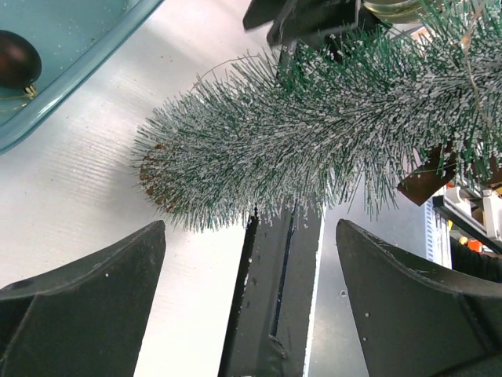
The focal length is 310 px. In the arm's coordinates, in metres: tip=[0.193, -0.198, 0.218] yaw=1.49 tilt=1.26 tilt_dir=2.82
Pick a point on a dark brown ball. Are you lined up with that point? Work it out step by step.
Dark brown ball: at (20, 58)
Spot straight below the gripper: (134, 258)
Error right in the image ≈ -0.122 m
Error up in the image ≈ 0.157 m
Image right, in the arm's axes = (cos(yaw), sin(yaw)) = (cos(1.49), sin(1.49)) = (0.081, 0.997)
Image up, in the arm's axes = (-sin(yaw), cos(yaw)) = (-0.997, 0.081)
Move = error right × image right + error up × image up = -0.122 × (0.081, 0.997) + 0.157 × (-0.997, 0.081) = (-0.166, -0.109) m
New position = tip + move = (0.193, -0.198) + (-0.166, -0.109) = (0.027, -0.307) m
Length of the move = √((-0.166)² + (-0.109)²) = 0.199 m
Lined up (within 0.02 m)? 0.199 ≥ 0.02, so no
